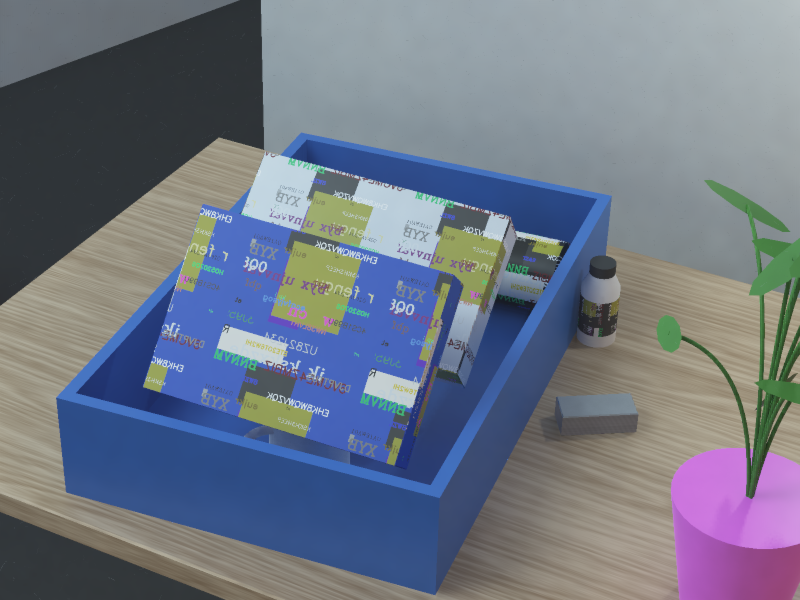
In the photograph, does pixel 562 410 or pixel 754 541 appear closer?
pixel 754 541

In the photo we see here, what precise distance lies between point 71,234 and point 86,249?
160.9 centimetres

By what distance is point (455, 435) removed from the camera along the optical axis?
1.89 m

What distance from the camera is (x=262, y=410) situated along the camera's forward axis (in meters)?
1.72

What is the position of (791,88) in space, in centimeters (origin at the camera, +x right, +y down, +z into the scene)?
(47.8, -25.8, 216.1)

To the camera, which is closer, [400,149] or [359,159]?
[359,159]

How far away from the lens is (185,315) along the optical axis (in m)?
1.75

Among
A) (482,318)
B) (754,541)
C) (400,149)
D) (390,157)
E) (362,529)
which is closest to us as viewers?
(754,541)

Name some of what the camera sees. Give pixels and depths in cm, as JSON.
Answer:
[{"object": "block", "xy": [596, 414], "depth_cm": 189.0}]

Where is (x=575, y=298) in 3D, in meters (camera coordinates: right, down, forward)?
(0.200, -0.002, 2.020)

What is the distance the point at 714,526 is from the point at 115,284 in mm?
857

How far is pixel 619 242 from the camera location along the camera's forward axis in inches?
94.02

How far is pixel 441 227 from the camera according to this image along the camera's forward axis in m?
1.88

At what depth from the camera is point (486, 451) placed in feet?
5.78

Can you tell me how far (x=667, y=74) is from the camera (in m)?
2.23

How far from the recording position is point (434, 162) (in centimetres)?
215.1

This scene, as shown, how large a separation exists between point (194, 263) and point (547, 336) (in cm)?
40.6

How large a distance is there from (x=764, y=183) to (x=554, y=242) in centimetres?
34.6
